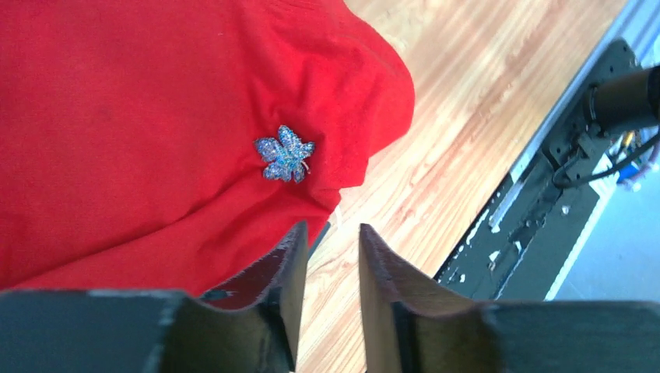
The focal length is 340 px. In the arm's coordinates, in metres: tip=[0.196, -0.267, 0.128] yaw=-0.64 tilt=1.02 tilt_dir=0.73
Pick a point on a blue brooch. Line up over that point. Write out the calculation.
Blue brooch: pixel (285, 155)
Where the gripper would land: (288, 225)
Offset right in the picture ~ -0.004 m
Offset up in the picture ~ 0.052 m
Picture right, in the arm's axes = (cos(yaw), sin(yaw)) = (cos(-0.64), sin(-0.64)) = (0.802, -0.597)
Picture up, in the arm's axes = (-sin(yaw), cos(yaw)) = (0.597, 0.802)
Move = offset right * picture right + offset up * picture up = -0.004 * (0.802, -0.597) + 0.052 * (0.597, 0.802) = (0.028, 0.044) m
Target = tip + move = (0.196, -0.267) + (0.028, 0.044) = (0.224, -0.223) m
Distance to move = sqrt(0.028**2 + 0.044**2) = 0.052 m
Already lined up (within 0.02 m)? 0.052 >= 0.02, so no
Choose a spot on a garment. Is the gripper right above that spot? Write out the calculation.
Garment: pixel (149, 83)
Where the gripper would land: (288, 225)
Offset right in the picture ~ -0.096 m
Offset up in the picture ~ 0.092 m
Picture right, in the arm's axes = (cos(yaw), sin(yaw)) = (cos(-0.64), sin(-0.64)) = (0.802, -0.597)
Picture up, in the arm's axes = (-sin(yaw), cos(yaw)) = (0.597, 0.802)
Move = offset right * picture right + offset up * picture up = -0.096 * (0.802, -0.597) + 0.092 * (0.597, 0.802) = (-0.022, 0.131) m
Target = tip + move = (0.196, -0.267) + (-0.022, 0.131) = (0.174, -0.136) m
Distance to move = sqrt((-0.022)**2 + 0.131**2) = 0.133 m
Lined up (within 0.02 m)? 0.133 >= 0.02, so no
